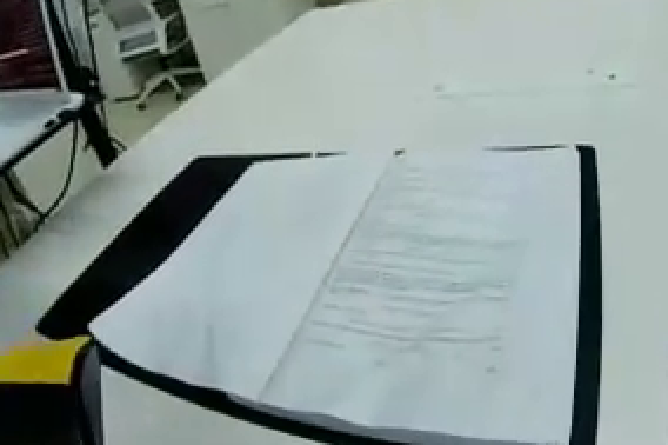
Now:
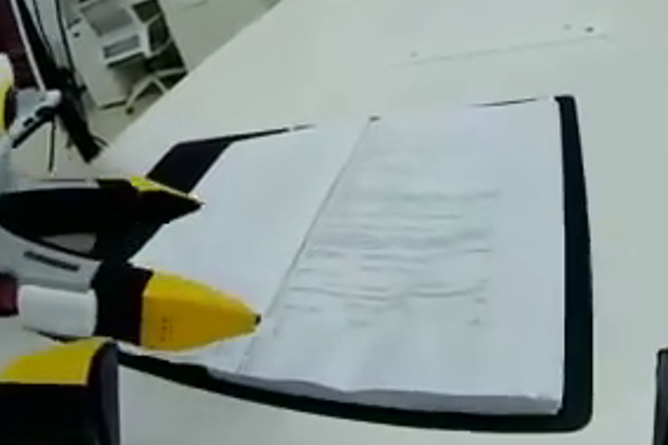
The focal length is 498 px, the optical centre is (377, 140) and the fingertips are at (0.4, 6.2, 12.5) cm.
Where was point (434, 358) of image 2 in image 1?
[449, 401]
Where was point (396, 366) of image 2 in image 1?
[413, 406]
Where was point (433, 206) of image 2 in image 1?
[455, 250]
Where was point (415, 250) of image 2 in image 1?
[436, 294]
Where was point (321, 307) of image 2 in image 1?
[342, 343]
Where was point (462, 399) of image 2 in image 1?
[474, 441]
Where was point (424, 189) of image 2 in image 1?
[447, 232]
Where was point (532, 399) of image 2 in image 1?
out of view
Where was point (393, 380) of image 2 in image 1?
[410, 419]
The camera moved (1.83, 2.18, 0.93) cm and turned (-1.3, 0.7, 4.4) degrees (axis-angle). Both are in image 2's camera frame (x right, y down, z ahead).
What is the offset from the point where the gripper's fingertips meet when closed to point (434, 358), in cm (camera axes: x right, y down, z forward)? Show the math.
Same point in image 1: (449, 401)
Lens distortion: too large to triangulate
Depth by eye ≈ 24.2 cm
Right of the camera ≈ 3.0 cm
Down from the camera ≈ 11.4 cm
From the fingertips = (right, down, depth) − fingertips = (3.0, 11.4, 24.2) − (0.4, 6.2, 12.5) = (2.6, 5.2, 11.7) cm
Between the fingers? no
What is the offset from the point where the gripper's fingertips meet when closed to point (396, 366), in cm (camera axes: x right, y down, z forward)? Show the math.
Same point in image 1: (413, 406)
Lens distortion: too large to triangulate
Depth by eye ≈ 24.4 cm
Right of the camera ≈ 1.0 cm
Down from the camera ≈ 11.9 cm
From the fingertips = (right, down, depth) − fingertips = (1.0, 11.9, 24.4) − (0.4, 6.2, 12.5) = (0.6, 5.7, 11.9) cm
Between the fingers? no
